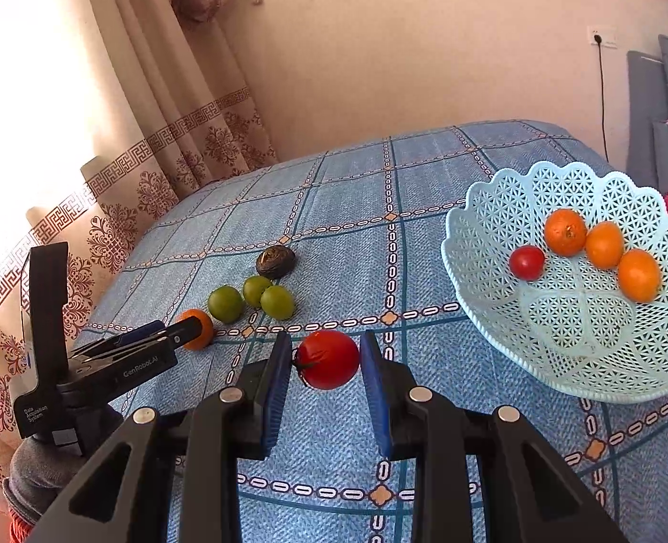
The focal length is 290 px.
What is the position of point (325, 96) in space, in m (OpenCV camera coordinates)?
(-0.027, -0.674, 0.993)

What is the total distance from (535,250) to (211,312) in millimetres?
279

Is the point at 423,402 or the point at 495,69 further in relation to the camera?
the point at 495,69

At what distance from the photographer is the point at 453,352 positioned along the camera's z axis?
179mm

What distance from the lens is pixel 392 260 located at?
26.0 centimetres

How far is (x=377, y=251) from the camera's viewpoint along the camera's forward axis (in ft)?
0.902

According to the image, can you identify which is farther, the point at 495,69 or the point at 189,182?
the point at 495,69

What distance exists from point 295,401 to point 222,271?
0.643 feet

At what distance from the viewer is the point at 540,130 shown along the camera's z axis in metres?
0.341

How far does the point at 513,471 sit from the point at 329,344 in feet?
0.266

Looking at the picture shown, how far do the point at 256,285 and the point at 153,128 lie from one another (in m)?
0.612

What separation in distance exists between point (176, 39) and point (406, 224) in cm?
85.6

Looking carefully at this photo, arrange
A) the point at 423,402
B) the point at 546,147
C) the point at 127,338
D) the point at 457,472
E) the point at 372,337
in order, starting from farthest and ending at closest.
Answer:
1. the point at 546,147
2. the point at 127,338
3. the point at 372,337
4. the point at 423,402
5. the point at 457,472

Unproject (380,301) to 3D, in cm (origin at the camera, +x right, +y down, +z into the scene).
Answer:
(3.7, 2.4, 23.2)

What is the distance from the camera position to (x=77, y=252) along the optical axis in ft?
1.433

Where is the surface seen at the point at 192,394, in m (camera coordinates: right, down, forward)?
(-0.121, 0.107, 0.216)

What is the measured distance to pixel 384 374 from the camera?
0.088 metres

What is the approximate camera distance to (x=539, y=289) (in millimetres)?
178

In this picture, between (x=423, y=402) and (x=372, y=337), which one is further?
(x=372, y=337)

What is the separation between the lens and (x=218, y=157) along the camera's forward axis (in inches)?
32.46

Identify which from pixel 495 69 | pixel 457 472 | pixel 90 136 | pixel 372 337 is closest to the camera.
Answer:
pixel 457 472

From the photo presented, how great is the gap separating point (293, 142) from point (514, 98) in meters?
0.942

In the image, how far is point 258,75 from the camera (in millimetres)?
956
